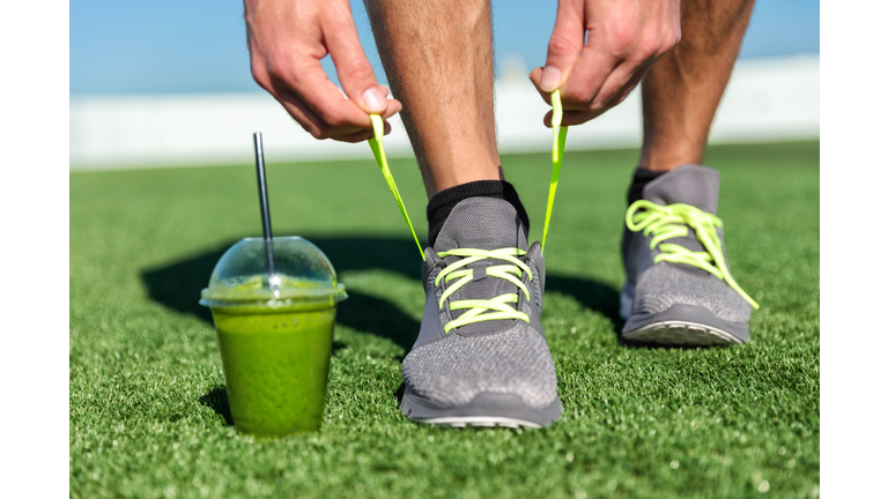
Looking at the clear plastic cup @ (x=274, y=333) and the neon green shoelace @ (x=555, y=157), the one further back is the neon green shoelace.
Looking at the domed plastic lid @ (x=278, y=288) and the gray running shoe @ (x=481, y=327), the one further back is the gray running shoe.
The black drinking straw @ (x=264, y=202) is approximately 6 millimeters in width.
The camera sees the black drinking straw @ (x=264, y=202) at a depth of 572 millimeters.
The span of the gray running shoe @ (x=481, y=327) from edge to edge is 92 millimeters.
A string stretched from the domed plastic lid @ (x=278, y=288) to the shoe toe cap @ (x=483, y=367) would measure 159 millimeters.
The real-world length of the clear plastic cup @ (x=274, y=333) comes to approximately 128 millimeters.
